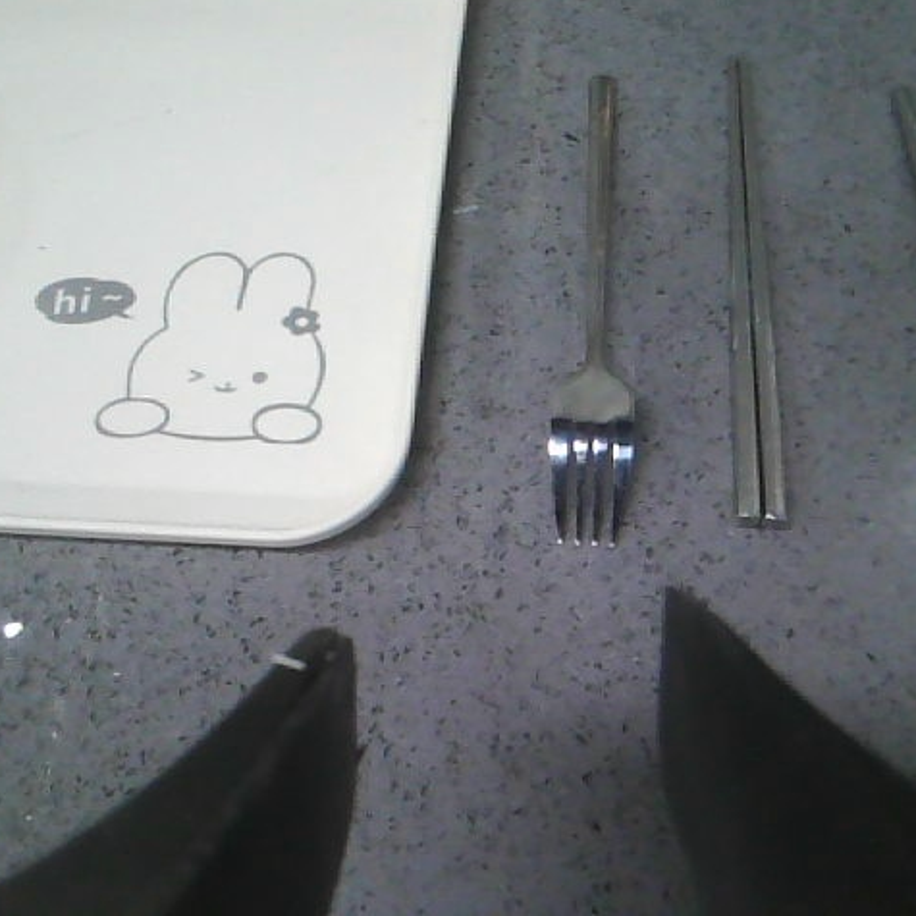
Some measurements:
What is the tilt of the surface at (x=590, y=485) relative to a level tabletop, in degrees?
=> Roughly 11°.
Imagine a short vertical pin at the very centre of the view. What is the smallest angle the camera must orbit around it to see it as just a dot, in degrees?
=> Roughly 28°.
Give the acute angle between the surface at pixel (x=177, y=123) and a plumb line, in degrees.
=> Roughly 90°.
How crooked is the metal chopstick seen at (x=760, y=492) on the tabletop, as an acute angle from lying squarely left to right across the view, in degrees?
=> Roughly 83°.
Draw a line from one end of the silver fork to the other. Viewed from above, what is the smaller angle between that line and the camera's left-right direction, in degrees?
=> Roughly 85°.
